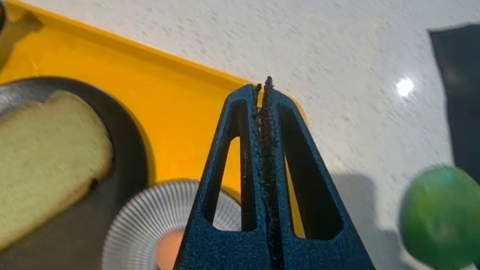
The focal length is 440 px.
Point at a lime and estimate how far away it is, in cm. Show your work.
Pixel: (446, 214)
Opposite edges: (425, 263), (469, 175)
Size in pixels = sqrt((469 - 425)^2 + (263 - 175)^2) = 98 px
Actual size: about 7.5 cm
Distance from the camera = focal length * actual size / size in pixels = 440 * 7.5 / 98 = 33.7 cm
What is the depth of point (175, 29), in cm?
44.9
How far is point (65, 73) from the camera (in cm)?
43.1
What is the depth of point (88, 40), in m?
0.443
